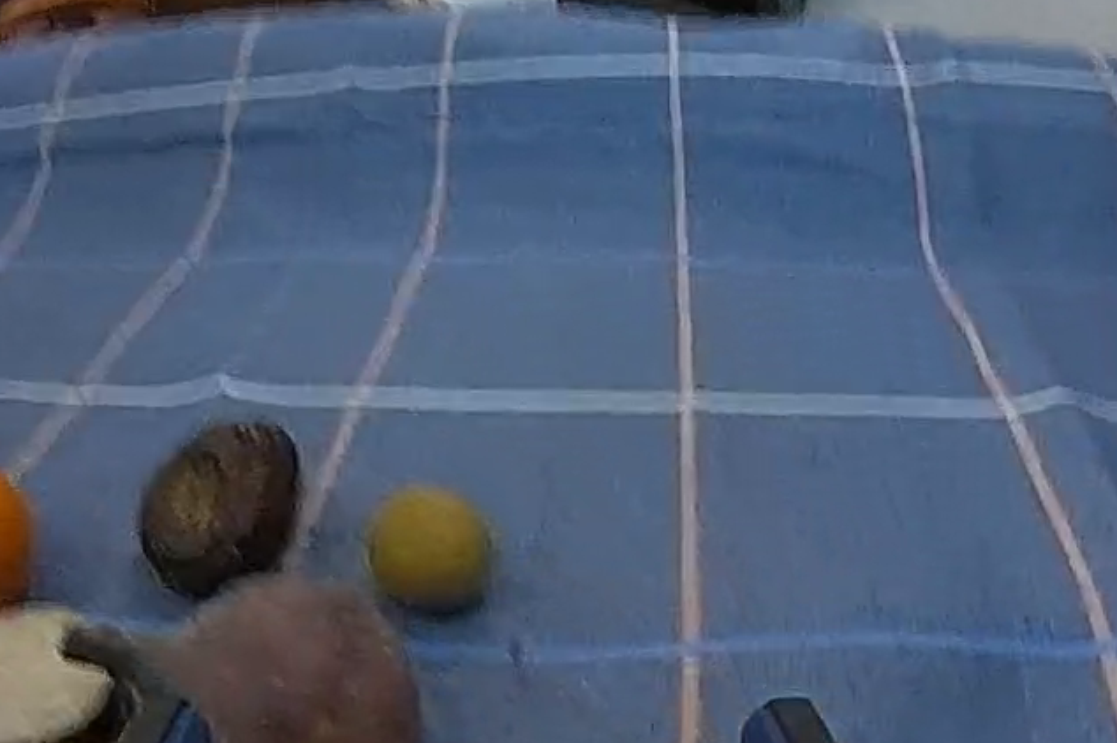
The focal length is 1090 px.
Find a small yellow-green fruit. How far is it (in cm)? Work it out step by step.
Location: (432, 555)
Edges: (429, 486), (429, 613)
Size in the image = 613 - 486 = 127 px
True size ≈ 2.6 cm
Depth = focal length * true size / size in the image = 1090 * 2.6 / 127 = 22.3 cm
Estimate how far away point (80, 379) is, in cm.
32.0
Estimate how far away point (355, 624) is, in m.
0.166
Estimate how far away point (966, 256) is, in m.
0.350
